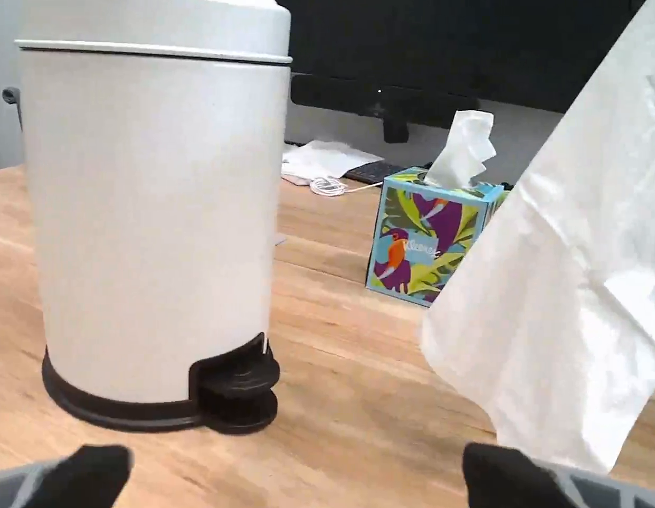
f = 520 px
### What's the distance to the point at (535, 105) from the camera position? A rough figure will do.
114 centimeters from the camera.

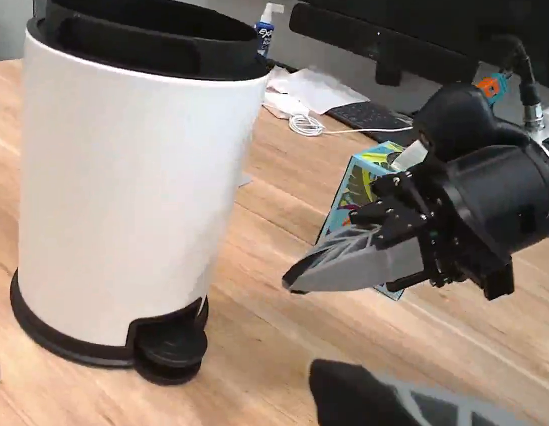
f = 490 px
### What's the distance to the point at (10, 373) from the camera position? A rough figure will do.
33 centimeters from the camera.

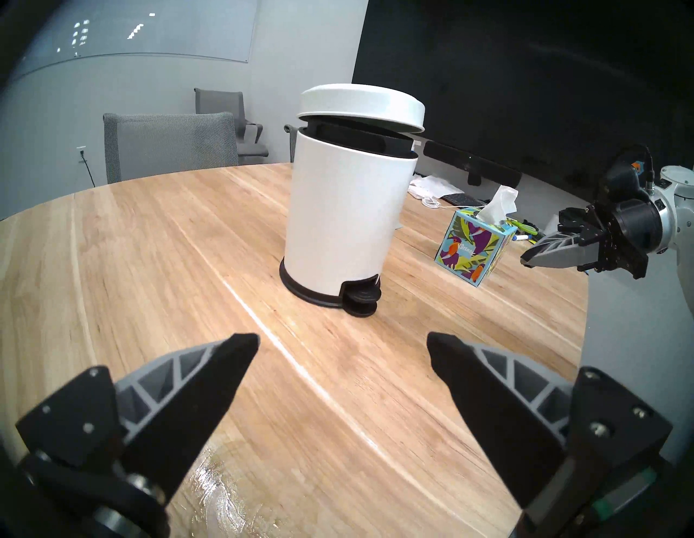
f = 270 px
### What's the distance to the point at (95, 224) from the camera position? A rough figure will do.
46 centimeters from the camera.

